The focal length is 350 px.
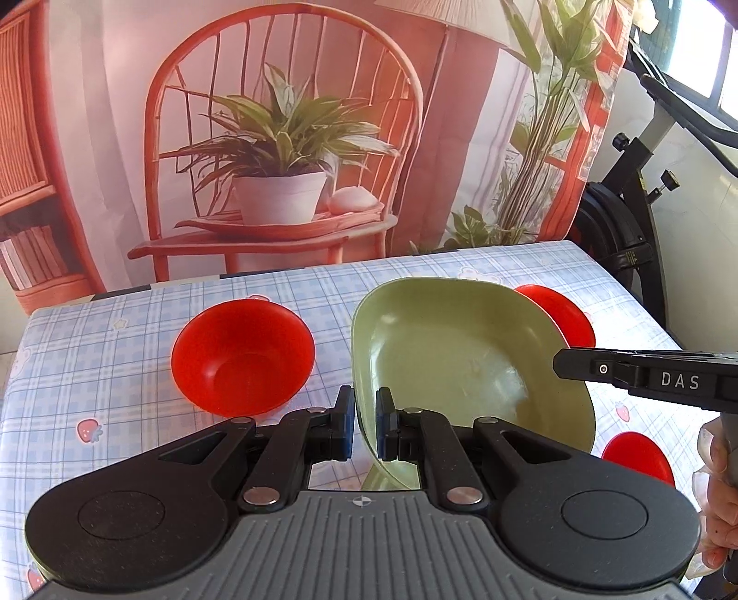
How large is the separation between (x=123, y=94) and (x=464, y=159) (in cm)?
53.0

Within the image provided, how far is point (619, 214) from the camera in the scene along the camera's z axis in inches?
25.96

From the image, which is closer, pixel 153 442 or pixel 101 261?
pixel 153 442

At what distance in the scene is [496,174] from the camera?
579mm

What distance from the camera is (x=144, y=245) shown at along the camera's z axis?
1.435 ft

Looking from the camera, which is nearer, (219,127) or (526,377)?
(526,377)

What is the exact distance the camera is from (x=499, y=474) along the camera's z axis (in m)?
0.069

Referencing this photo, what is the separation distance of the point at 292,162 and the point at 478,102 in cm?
31.0

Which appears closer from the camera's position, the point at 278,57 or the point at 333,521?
the point at 333,521

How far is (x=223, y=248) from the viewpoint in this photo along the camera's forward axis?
49.6 cm

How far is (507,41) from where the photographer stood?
37.6cm

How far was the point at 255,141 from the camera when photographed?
0.394 m

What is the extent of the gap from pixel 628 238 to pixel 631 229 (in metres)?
0.027

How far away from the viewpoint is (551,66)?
42.1cm

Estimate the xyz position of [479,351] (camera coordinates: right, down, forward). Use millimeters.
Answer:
(74, 26, 209)

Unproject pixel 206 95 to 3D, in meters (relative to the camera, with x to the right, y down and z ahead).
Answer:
(-0.187, -0.257, 0.324)

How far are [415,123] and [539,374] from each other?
0.411 metres

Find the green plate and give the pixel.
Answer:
[452,351]
